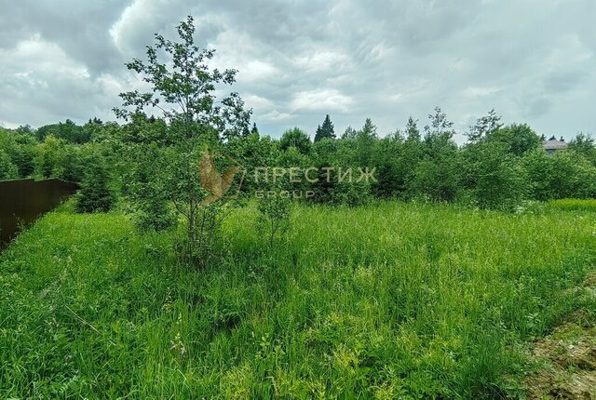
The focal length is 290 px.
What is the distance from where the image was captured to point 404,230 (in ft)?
18.8

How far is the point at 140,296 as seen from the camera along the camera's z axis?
3400 mm

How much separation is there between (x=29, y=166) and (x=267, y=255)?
2498 centimetres

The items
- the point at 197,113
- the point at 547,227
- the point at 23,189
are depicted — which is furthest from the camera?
the point at 23,189

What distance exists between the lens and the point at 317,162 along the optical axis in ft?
36.0

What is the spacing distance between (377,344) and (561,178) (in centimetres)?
1746

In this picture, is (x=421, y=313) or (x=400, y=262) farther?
(x=400, y=262)

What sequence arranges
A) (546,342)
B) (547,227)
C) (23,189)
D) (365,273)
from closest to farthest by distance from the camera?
(546,342)
(365,273)
(547,227)
(23,189)

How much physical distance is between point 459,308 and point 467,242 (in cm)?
225

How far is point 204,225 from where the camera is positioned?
180 inches

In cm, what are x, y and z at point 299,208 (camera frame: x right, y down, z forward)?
(4, 26, 857)

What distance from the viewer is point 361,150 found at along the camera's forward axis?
39.4 feet

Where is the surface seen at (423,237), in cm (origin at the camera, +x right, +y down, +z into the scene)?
(229, 69, 526)

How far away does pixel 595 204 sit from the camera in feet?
35.2

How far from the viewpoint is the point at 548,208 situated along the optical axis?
9312 mm

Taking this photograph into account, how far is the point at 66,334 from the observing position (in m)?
2.57

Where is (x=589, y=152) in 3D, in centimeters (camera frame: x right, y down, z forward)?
(3211, -527, 3158)

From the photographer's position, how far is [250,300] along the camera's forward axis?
3.33m

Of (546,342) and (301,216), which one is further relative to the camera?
(301,216)

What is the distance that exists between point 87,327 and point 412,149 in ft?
38.8

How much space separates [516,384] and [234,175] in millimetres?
3842

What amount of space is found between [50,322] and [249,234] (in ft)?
11.2

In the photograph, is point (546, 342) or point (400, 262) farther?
point (400, 262)
